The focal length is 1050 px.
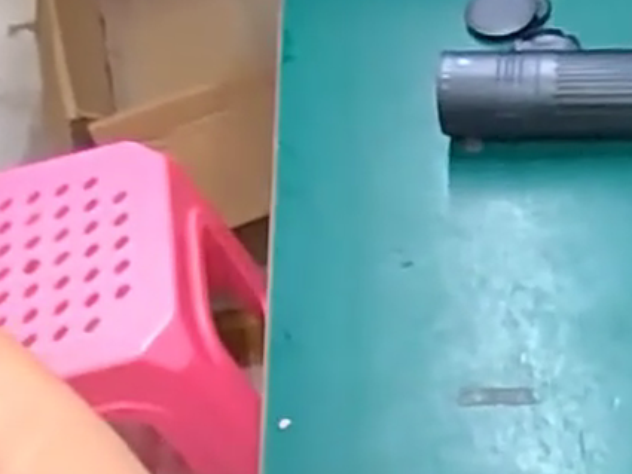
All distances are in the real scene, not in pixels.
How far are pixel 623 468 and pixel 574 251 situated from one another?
14.7 cm

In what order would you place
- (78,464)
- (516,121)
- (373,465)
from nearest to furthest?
(78,464)
(373,465)
(516,121)

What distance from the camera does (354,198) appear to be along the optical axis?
69.3 centimetres

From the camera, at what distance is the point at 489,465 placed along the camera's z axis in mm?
561

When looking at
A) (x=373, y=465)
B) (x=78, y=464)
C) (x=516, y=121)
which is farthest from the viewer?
(x=516, y=121)

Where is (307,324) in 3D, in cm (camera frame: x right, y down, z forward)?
(-0.3, 5.3, 64.0)

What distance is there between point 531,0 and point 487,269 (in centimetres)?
24.2

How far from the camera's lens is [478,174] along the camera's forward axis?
680 millimetres

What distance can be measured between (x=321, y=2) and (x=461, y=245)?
270 mm

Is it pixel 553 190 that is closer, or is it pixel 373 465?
pixel 373 465

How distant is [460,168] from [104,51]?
125.6cm

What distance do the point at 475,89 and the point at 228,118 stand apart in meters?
0.748

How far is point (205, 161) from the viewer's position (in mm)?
1402

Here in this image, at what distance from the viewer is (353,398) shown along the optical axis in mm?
606

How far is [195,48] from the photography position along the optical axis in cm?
184.5

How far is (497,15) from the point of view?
766 millimetres

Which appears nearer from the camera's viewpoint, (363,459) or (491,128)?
(363,459)

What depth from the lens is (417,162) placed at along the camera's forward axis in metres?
0.695

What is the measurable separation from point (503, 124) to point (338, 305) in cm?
15.6

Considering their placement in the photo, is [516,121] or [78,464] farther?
[516,121]

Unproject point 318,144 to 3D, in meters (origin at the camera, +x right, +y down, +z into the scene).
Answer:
(0.005, -0.062, 0.729)

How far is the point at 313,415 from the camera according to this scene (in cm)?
60.6

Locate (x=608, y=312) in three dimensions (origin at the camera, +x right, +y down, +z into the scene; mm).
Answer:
(172, 44, 597)
